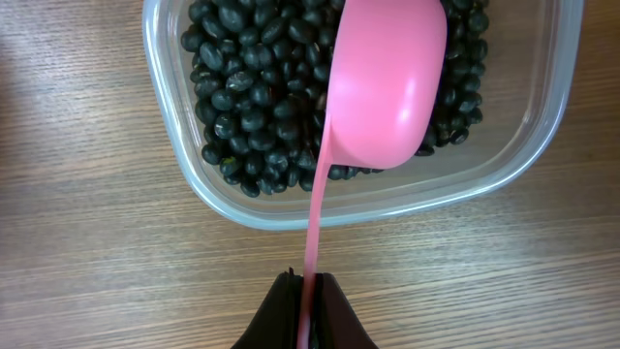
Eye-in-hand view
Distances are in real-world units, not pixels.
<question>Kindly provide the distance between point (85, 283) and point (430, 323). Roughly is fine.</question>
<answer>263 millimeters</answer>
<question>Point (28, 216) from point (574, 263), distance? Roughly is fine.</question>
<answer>400 millimeters</answer>
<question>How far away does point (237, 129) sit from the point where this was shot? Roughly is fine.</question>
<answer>128 millimeters</answer>
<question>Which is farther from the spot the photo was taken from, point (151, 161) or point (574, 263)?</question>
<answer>Point (574, 263)</answer>
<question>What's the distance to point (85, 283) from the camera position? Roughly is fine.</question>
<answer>216 millimeters</answer>
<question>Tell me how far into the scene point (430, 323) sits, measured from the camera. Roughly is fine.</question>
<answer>257 millimeters</answer>
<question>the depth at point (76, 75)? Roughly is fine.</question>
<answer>174 millimeters</answer>
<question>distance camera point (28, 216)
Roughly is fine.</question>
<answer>197 millimeters</answer>
